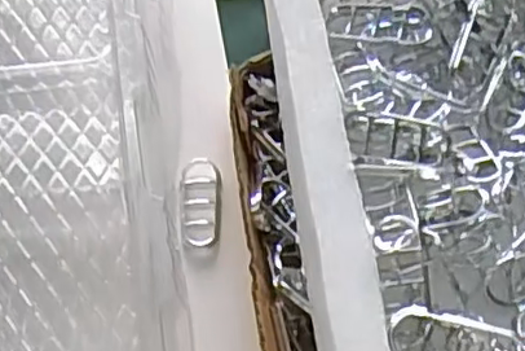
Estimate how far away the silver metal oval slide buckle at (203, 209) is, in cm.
41.1
